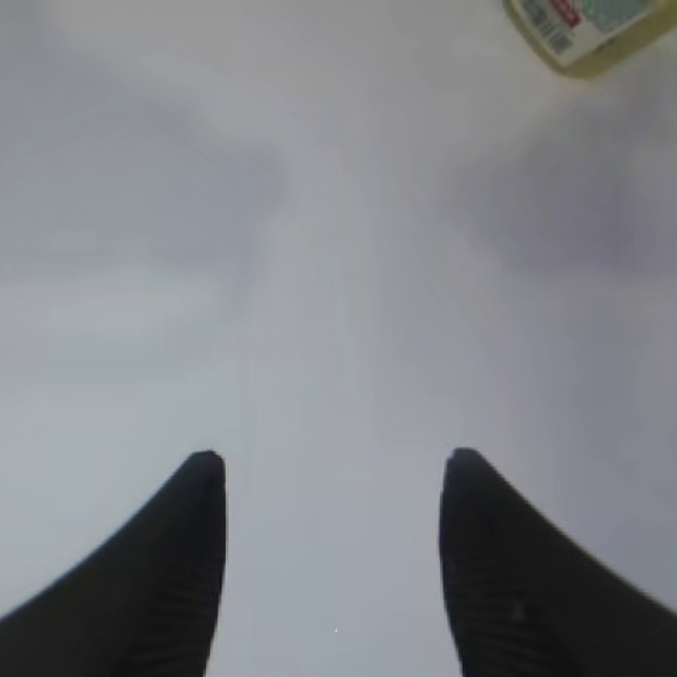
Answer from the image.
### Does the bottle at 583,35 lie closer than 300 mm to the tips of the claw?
yes

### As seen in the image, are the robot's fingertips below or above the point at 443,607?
above

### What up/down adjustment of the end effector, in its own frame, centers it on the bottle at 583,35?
up 76 mm

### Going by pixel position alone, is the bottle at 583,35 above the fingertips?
yes

